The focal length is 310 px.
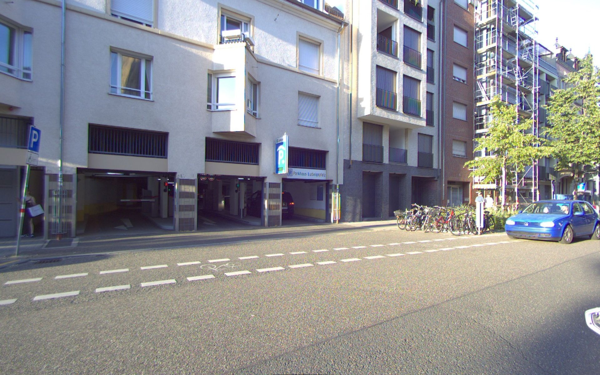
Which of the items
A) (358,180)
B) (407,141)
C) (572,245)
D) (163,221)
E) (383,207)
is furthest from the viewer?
(407,141)

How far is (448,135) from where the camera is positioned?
2273 centimetres

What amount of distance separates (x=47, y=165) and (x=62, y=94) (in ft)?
7.57

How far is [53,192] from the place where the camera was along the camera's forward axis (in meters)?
9.98

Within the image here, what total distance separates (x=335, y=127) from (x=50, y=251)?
42.2ft

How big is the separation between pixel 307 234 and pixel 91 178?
1522 centimetres

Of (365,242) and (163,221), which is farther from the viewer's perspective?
(163,221)

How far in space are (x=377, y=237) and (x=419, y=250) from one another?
2788 mm

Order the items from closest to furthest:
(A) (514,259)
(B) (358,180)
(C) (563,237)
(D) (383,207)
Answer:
1. (A) (514,259)
2. (C) (563,237)
3. (B) (358,180)
4. (D) (383,207)

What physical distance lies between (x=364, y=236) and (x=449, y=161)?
14.9 metres

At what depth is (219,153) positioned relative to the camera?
14.7 metres

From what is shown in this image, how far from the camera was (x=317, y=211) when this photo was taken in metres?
18.0

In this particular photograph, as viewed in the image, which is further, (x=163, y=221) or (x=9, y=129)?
(x=163, y=221)

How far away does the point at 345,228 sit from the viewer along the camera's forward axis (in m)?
13.9

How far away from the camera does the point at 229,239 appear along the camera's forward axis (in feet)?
34.3

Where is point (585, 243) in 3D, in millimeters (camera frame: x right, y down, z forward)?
(8837, 1607, 9603)

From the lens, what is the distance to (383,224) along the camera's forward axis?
15.8 meters

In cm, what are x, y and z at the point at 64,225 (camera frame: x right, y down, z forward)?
(-786, 113, 1017)

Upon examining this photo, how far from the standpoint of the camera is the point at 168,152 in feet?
39.4

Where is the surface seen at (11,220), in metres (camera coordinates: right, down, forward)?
(-9.94, 1.00, 10.50)

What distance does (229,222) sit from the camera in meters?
15.0

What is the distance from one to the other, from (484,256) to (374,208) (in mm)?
11668

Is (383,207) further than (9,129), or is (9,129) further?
(383,207)
